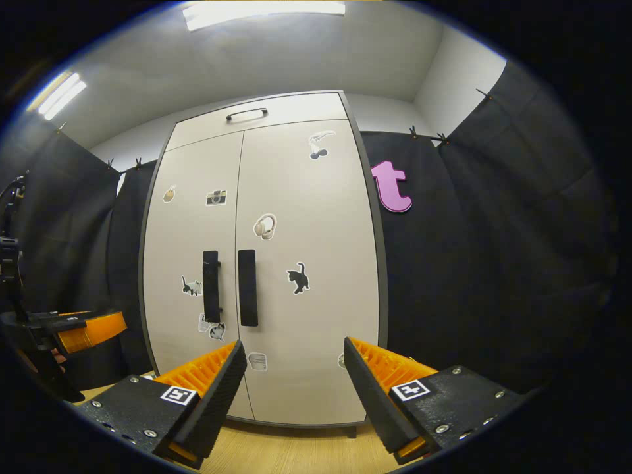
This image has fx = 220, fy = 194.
* **range to the spot at (133, 175):** 65.6 cm
* **distance from camera to the spot at (174, 220):** 36.7 cm
* **more distant: the spot at (358, 193) or the spot at (344, 332):** The spot at (358, 193)
* **distant one of the spot at (394, 307), the spot at (369, 119):** The spot at (369, 119)
* **the spot at (437, 292) range from camera:** 72.0 cm
* **the spot at (133, 175) ↔ the spot at (369, 119) distance:** 170.5 cm
* **estimated 3D distance, the spot at (174, 220) to the spot at (358, 193):** 37.6 cm
